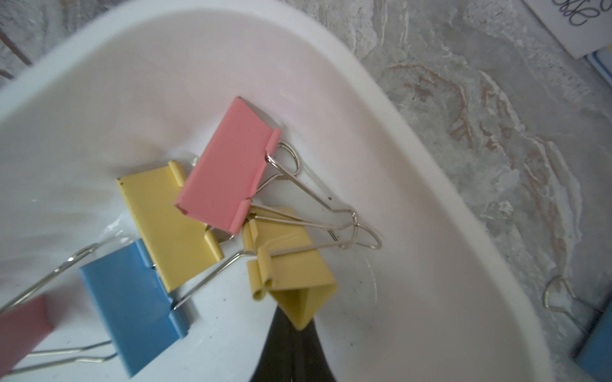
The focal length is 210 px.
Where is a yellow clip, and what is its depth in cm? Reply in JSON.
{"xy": [183, 248], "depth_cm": 9.3}
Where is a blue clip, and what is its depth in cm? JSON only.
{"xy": [132, 301], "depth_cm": 9.8}
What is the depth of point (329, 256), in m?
0.114
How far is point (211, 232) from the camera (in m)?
0.098
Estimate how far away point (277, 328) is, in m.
0.073
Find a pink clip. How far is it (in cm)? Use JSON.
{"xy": [220, 188], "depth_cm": 8.8}
